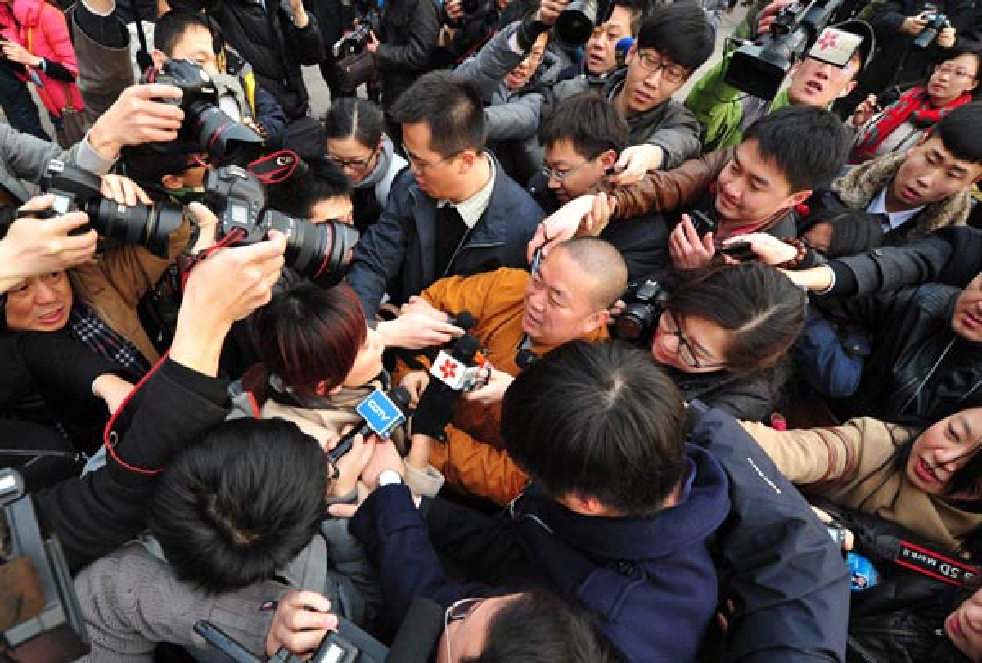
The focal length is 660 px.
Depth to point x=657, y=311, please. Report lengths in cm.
127.0 centimeters

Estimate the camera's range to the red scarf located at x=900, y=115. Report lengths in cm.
201.5 centimeters

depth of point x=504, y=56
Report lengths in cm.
181.2 centimeters

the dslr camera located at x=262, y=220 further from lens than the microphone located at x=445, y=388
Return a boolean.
False

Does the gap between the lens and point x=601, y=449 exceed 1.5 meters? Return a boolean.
False

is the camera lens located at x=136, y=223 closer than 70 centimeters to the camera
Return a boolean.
False

